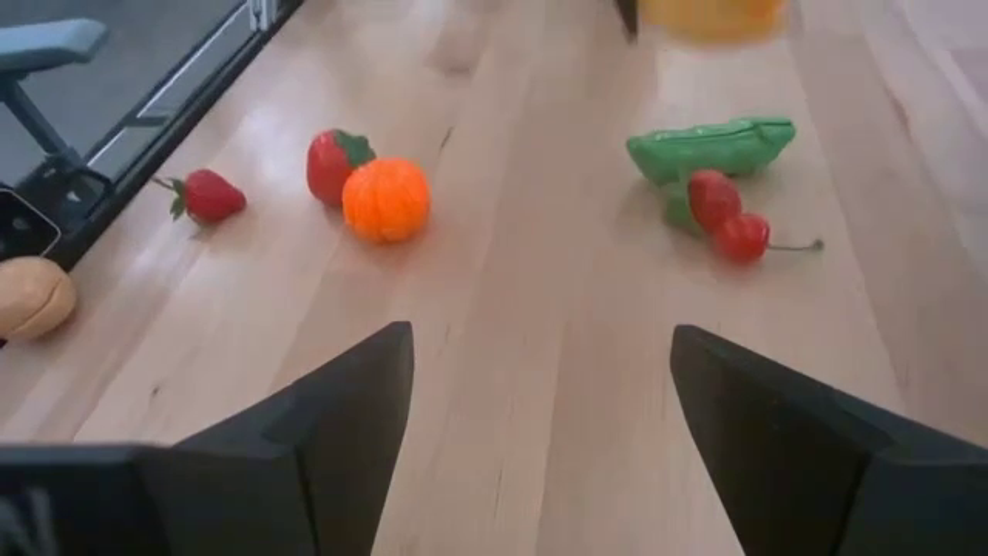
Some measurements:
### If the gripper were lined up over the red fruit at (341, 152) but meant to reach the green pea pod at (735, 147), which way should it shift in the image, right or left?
right

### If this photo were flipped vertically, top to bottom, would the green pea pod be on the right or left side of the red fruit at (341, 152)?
right

